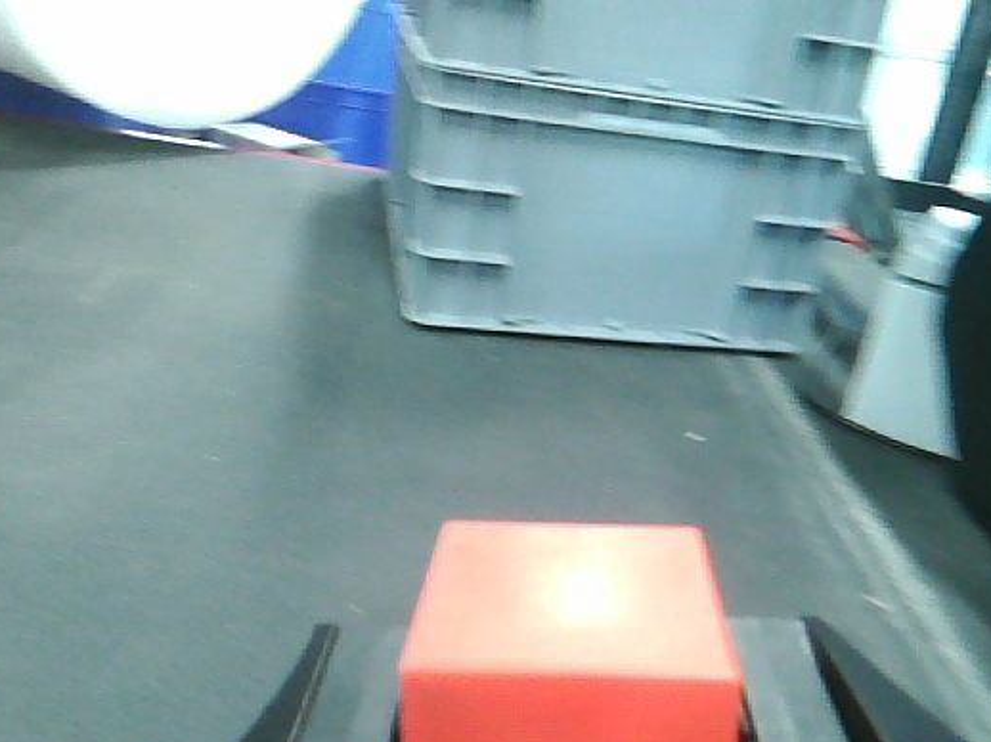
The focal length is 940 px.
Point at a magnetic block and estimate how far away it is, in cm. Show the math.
Location: (567, 727)
Endpoints: (398, 719), (743, 719)
Span in pixels = 743 - 398 = 345 px
Actual span ≈ 3.3 cm
Distance = focal length × actual span / span in pixels = 940 × 3.3 / 345 = 9.0 cm
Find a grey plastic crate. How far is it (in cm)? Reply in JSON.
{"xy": [616, 190], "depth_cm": 87.4}
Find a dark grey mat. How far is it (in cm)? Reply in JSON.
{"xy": [173, 421], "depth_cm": 66.2}
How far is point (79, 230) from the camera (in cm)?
97.4
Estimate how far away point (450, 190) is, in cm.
84.5
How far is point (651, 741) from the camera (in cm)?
9.2
